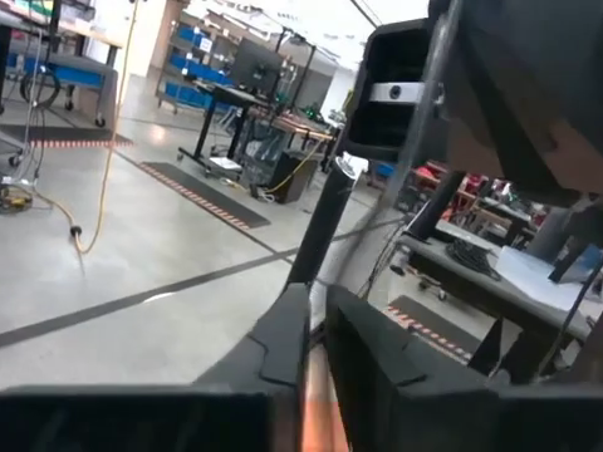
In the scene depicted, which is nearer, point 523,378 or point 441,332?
point 523,378

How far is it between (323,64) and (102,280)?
410.5 centimetres

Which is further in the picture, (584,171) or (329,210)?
(329,210)

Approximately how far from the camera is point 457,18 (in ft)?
0.284

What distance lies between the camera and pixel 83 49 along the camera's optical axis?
173.30 inches

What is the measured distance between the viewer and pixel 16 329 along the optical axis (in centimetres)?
155.0

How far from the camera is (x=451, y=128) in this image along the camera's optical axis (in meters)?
0.122

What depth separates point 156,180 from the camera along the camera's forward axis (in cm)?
382.7

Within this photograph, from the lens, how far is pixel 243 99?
14.687 ft

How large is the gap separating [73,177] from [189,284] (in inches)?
61.52

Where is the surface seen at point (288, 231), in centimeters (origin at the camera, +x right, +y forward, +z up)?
(-13.0, 385.0, -5.4)

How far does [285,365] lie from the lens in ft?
0.205

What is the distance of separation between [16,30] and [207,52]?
3099mm

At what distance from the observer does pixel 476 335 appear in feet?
10.684

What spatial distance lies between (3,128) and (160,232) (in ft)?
5.908

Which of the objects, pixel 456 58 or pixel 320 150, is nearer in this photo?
pixel 456 58

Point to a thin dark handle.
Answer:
[318,256]

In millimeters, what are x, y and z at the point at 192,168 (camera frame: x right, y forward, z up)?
(-1234, 4559, 646)
